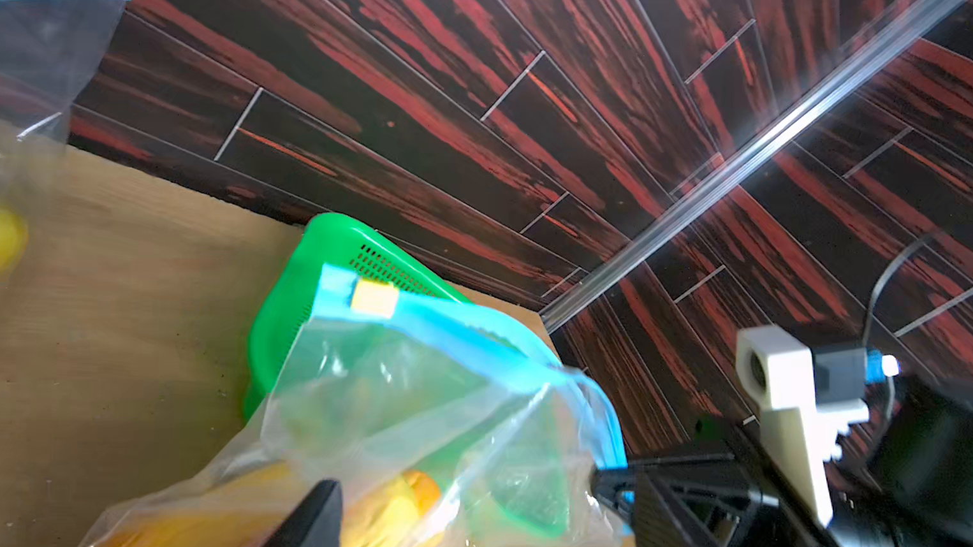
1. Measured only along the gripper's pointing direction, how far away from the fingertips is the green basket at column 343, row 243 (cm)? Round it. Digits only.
38
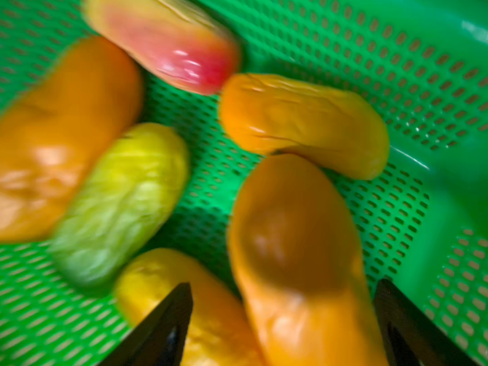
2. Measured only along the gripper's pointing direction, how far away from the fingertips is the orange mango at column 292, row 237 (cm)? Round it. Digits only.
2
